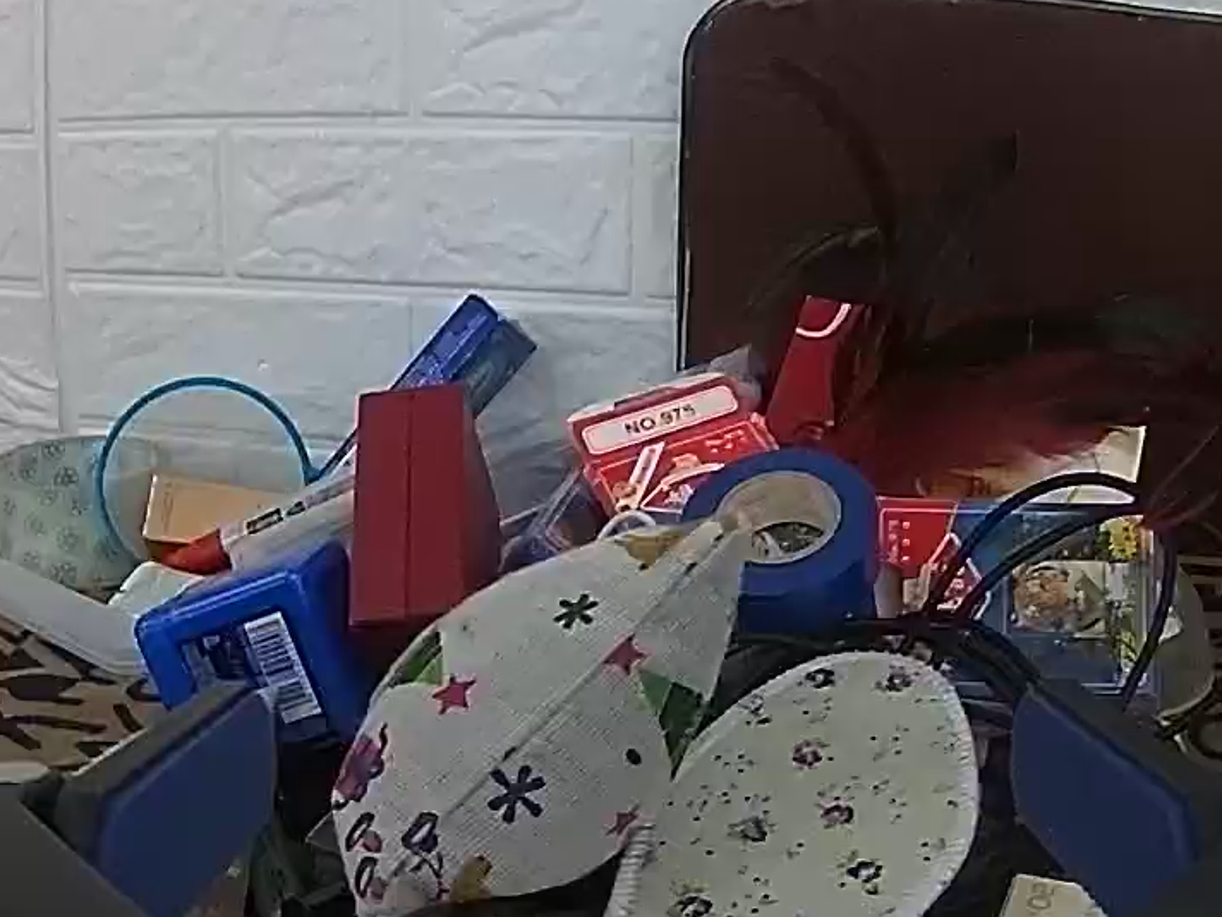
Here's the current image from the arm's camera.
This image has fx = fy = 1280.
- Looking at the picture, what's the actual width of the Christmas-print fabric stocking located at <508, 753>? Answer in metres. Answer in a sentence.
- The span of the Christmas-print fabric stocking located at <508, 753> from edge to edge is 0.085 meters.
- Judging from the image, how far is the Christmas-print fabric stocking located at <508, 753> from the floral insole located at <814, 823>? Answer in metres. Reply in plain English.
- Straight-line distance, the Christmas-print fabric stocking located at <508, 753> to the floral insole located at <814, 823>: 0.084 meters.
- Depth estimate for the Christmas-print fabric stocking located at <508, 753>, please. Answer in metres. Answer in a sentence.
- In this image, the depth of the Christmas-print fabric stocking located at <508, 753> is roughly 0.238 meters.
